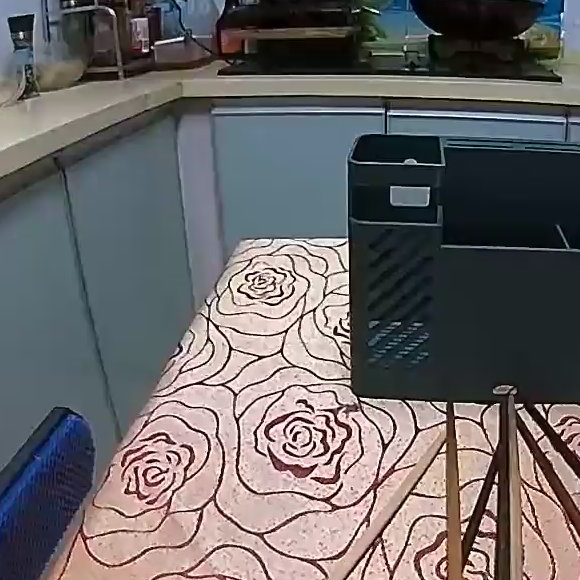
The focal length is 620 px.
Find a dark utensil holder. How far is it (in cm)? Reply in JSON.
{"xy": [523, 265], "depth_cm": 36.0}
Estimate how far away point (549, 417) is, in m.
0.38
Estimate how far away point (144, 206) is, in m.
1.16
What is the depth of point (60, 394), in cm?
87.7
